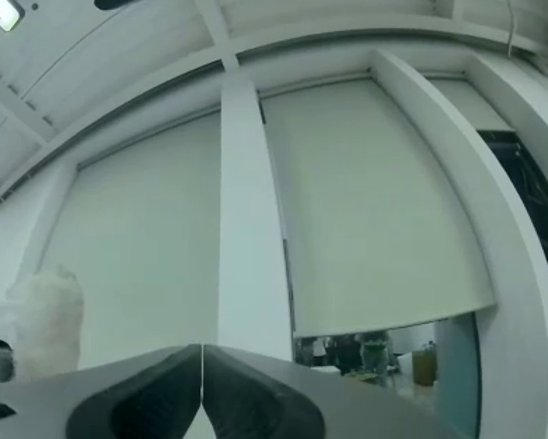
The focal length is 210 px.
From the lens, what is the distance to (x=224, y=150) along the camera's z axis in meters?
0.96

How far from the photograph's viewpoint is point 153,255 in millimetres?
907

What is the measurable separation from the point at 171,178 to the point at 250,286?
872 mm

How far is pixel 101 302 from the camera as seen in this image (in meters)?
0.80

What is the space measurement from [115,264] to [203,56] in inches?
57.08

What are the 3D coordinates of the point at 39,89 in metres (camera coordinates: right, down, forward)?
(-1.882, -1.248, 0.971)

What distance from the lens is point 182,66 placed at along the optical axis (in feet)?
4.02

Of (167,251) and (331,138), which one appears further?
(331,138)

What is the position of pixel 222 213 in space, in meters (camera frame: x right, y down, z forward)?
(-0.190, -0.022, 0.779)

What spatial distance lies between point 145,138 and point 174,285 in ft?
4.20

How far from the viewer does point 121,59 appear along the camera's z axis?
1.14 metres

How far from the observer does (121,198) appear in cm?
115.3

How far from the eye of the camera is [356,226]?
85.4cm

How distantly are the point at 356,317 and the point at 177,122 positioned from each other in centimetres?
161.8

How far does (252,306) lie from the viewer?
603 millimetres

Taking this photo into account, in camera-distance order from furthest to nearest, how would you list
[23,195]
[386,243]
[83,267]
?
[23,195], [83,267], [386,243]

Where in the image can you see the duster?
(42, 321)

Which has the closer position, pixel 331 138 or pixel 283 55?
pixel 331 138
